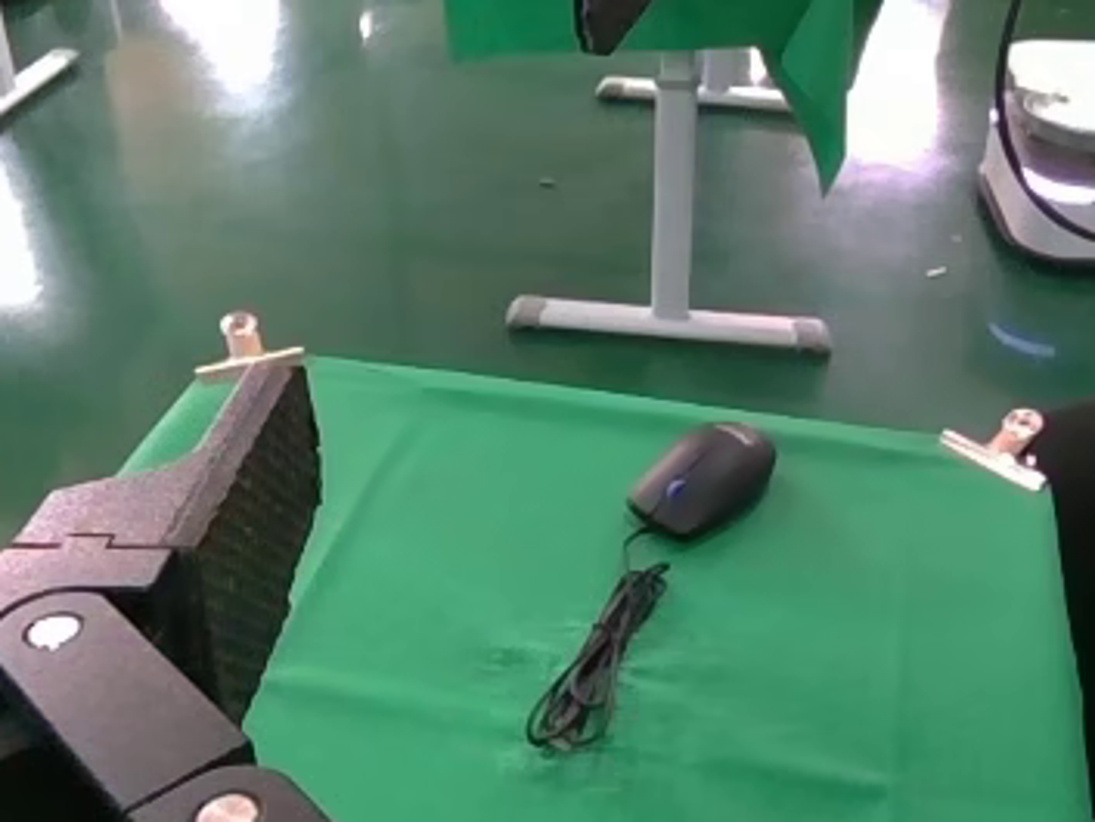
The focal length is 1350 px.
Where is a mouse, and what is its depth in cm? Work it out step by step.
Position in the image: (705, 476)
Edge pixels: (670, 446), (740, 516)
Apparent size = √((740 - 670)² + (516 - 446)²) = 99 px
Physical size ≈ 6.2 cm
Distance = focal length · physical size / apparent size = 1350 · 6.2 / 99 = 84.5 cm
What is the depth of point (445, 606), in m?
0.771
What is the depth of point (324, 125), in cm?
287.3
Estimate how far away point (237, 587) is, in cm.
13.1
